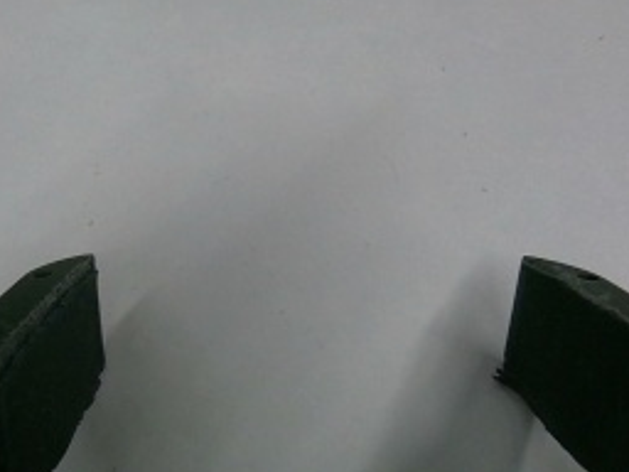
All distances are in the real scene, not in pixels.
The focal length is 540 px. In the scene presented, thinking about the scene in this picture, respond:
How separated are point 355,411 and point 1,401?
0.223 feet

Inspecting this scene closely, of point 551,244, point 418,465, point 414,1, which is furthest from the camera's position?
point 414,1

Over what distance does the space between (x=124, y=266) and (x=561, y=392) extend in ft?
0.287

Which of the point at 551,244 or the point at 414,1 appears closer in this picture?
the point at 551,244

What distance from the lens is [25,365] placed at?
62 mm

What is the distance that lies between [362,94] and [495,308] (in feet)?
0.216

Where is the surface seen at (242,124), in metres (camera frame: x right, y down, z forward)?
(-0.019, -0.029, 0.139)

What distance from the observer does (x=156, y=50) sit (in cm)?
14.9

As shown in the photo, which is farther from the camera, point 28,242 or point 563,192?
point 563,192

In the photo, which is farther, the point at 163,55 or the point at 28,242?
the point at 163,55

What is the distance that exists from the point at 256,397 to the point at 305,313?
21 mm

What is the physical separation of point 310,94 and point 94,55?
0.204 feet

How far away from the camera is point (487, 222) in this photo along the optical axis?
13.1 centimetres

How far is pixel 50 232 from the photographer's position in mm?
118

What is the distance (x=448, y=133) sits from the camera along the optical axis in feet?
0.470

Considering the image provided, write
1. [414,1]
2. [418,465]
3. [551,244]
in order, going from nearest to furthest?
[418,465] < [551,244] < [414,1]

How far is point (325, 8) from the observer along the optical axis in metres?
0.163

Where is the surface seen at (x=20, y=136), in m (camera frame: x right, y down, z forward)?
(-0.075, -0.026, 0.130)

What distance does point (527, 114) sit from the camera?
0.488 feet

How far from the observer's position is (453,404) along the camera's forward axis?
10.9 cm

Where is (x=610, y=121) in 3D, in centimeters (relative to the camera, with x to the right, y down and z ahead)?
(7.7, -3.0, 15.0)

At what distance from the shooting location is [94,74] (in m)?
0.142

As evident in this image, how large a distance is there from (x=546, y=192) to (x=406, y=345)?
5.5 centimetres
